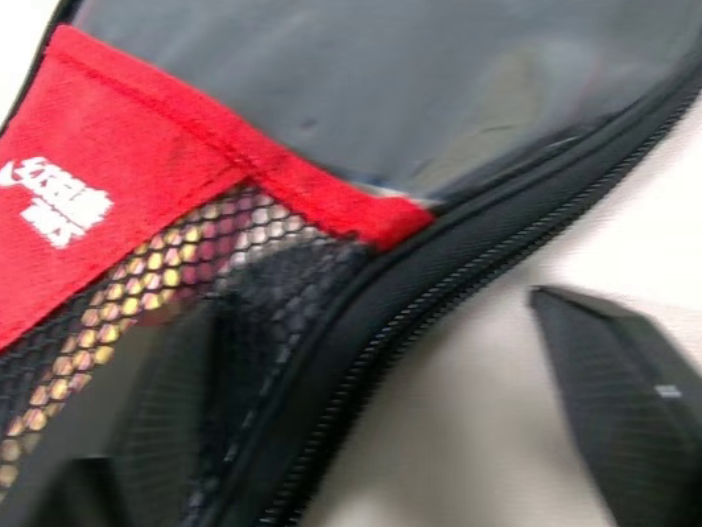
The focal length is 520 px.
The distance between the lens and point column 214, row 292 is ten centimetres.
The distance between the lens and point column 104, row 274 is eleven centimetres.
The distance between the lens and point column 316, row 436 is nine centimetres.
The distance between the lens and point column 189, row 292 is ten centimetres.
